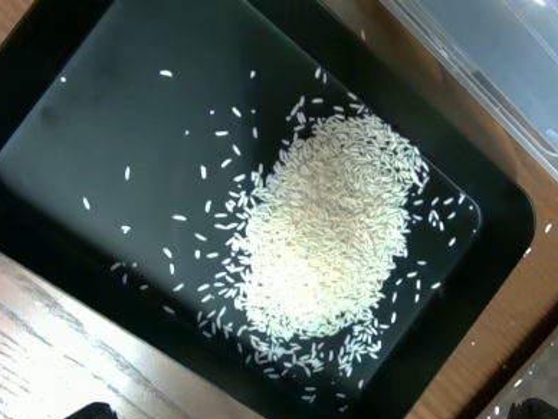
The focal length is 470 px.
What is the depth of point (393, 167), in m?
0.287
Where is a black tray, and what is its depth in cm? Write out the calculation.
Pixel: (72, 113)
Edges: (11, 34), (472, 323)
Size in the image = √((472 - 11)² + (323 - 34)²) = 544 px
Actual size ≈ 27.5 cm
Depth = focal length · actual size / size in the image = 470 · 27.5 / 544 = 23.8 cm
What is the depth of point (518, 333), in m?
0.326
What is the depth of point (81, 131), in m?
0.249
